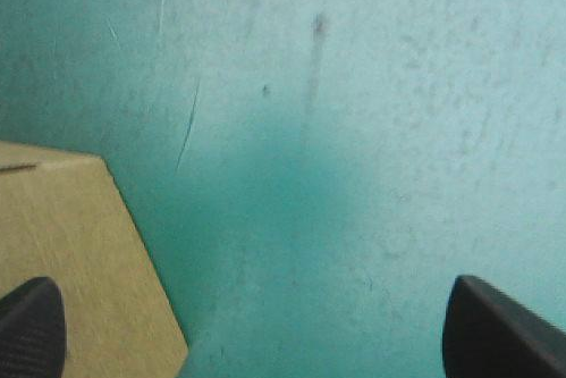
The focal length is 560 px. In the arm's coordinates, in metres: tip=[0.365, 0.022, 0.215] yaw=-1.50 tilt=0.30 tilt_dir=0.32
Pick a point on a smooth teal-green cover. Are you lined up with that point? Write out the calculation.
Smooth teal-green cover: pixel (343, 116)
Going straight down, the gripper lands at: (269, 216)
Gap right in the picture ~ 0.032 m
Gap up in the picture ~ 0.047 m
Picture right, in the arm's axes = (cos(yaw), sin(yaw)) = (cos(-1.50), sin(-1.50)) = (0.071, -0.997)
Picture up, in the arm's axes = (-sin(yaw), cos(yaw)) = (0.997, 0.071)
Move = gap right * picture right + gap up * picture up = 0.032 * (0.071, -0.997) + 0.047 * (0.997, 0.071) = (0.049, -0.029) m
Target = tip + move = (0.365, 0.022) + (0.049, -0.029) = (0.414, -0.007) m
Length of the move = sqrt(0.049**2 + (-0.029)**2) = 0.057 m
Lined up (within 0.02 m)? 0.057 >= 0.02, so no
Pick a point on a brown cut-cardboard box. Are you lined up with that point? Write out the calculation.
Brown cut-cardboard box: pixel (31, 195)
Going straight down, the gripper lands at: (269, 216)
Gap right in the picture ~ -0.076 m
Gap up in the picture ~ 0.017 m
Picture right, in the arm's axes = (cos(yaw), sin(yaw)) = (cos(-1.50), sin(-1.50)) = (0.071, -0.997)
Picture up, in the arm's axes = (-sin(yaw), cos(yaw)) = (0.997, 0.071)
Move = gap right * picture right + gap up * picture up = -0.076 * (0.071, -0.997) + 0.017 * (0.997, 0.071) = (0.012, 0.077) m
Target = tip + move = (0.365, 0.022) + (0.012, 0.077) = (0.377, 0.099) m
Length of the move = sqrt(0.012**2 + 0.077**2) = 0.078 m
Lined up (within 0.02 m)? 0.078 >= 0.02, so no
